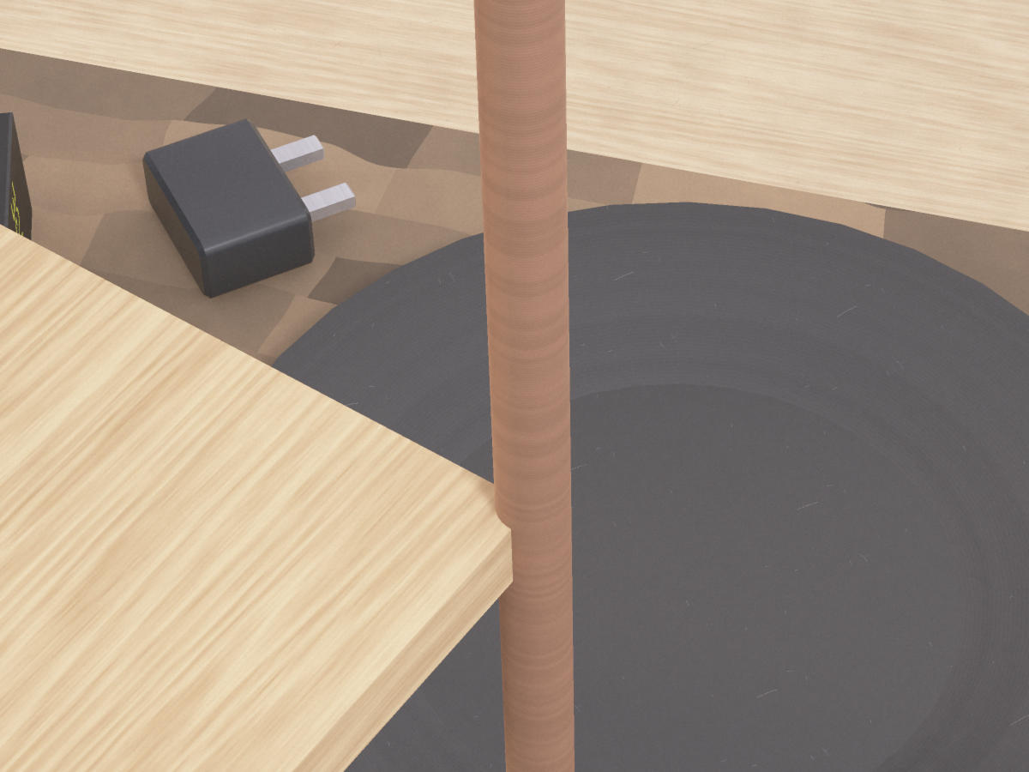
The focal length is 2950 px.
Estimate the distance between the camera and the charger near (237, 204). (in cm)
about 80.9 centimeters

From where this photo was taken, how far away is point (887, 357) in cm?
about 77.9 centimeters

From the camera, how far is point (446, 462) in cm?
about 42.2 centimeters

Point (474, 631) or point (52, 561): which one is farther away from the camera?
point (474, 631)

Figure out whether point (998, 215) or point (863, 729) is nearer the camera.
point (863, 729)

